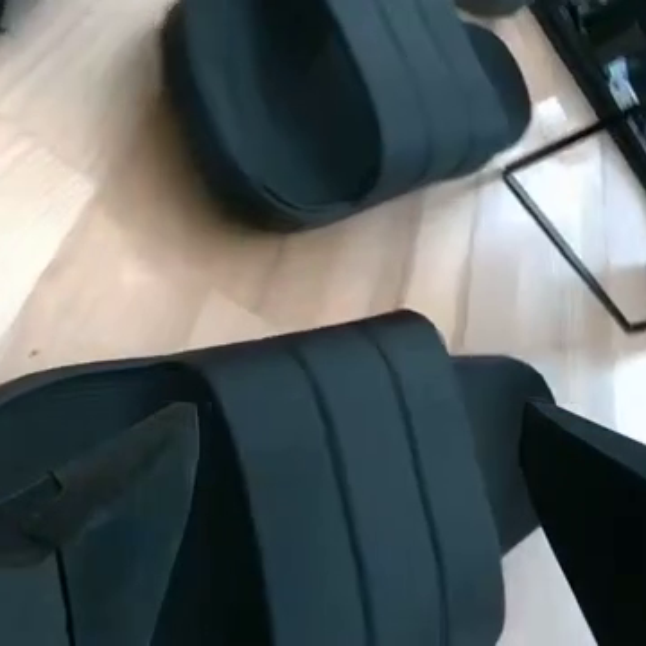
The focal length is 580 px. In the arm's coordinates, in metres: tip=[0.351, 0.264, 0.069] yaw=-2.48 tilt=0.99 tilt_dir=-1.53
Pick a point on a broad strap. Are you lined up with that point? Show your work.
Broad strap: pixel (345, 458)
Where the gripper would land if lowered straight down: (260, 446)
Gap right in the picture ≈ 0.024 m
Gap up in the picture ≈ -0.001 m
Picture right, in the arm's axes = (cos(yaw), sin(yaw)) = (cos(-2.48), sin(-2.48)) = (-0.789, -0.614)
Picture up, in the arm's axes = (-sin(yaw), cos(yaw)) = (0.614, -0.789)
Move = gap right × picture right + gap up × picture up = 0.024 × (-0.789, -0.614) + (-0.001) × (0.614, -0.789) = (-0.020, -0.014) m
New position = tip + move = (0.351, 0.264) + (-0.020, -0.014) = (0.331, 0.250) m
Distance to move = √((-0.020)² + (-0.014)²) = 0.024 m
Lined up (within 0.02 m)? 0.024 ≥ 0.02, so no
